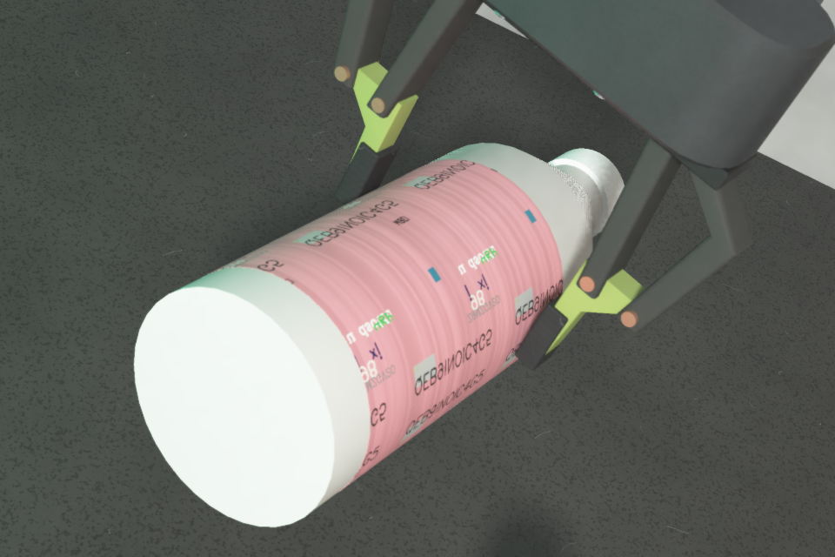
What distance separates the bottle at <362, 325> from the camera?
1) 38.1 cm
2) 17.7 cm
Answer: 1)
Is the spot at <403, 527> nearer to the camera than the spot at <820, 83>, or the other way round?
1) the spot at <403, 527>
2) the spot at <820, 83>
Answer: 1)
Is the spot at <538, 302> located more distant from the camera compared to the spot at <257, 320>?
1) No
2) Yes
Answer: 2)
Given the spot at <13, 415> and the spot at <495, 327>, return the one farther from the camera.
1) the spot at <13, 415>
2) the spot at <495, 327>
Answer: 1)
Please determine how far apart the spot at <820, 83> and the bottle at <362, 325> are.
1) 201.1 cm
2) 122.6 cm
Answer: 1)
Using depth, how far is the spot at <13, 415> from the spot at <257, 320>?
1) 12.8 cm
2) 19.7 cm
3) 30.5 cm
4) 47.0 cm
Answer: 2)
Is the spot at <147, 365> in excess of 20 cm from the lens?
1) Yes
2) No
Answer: 1)
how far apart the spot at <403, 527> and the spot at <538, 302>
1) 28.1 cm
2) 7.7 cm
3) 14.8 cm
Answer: 3)
